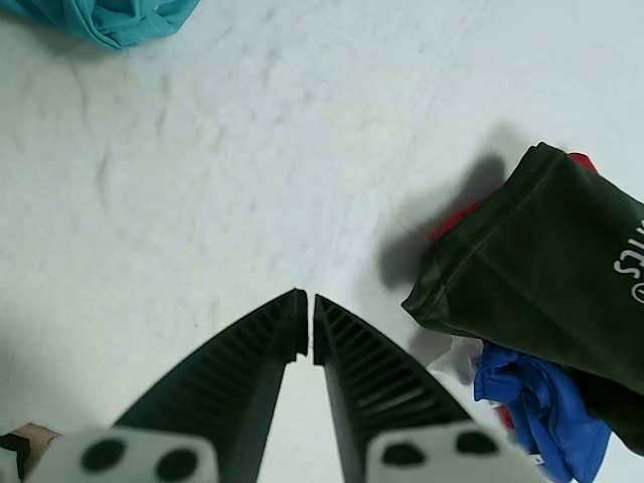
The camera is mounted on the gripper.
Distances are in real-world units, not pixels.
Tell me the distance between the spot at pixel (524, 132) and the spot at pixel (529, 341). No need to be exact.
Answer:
159mm
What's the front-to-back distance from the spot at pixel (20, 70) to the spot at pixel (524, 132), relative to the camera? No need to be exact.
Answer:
95mm
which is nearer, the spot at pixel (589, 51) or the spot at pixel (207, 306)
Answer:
the spot at pixel (207, 306)
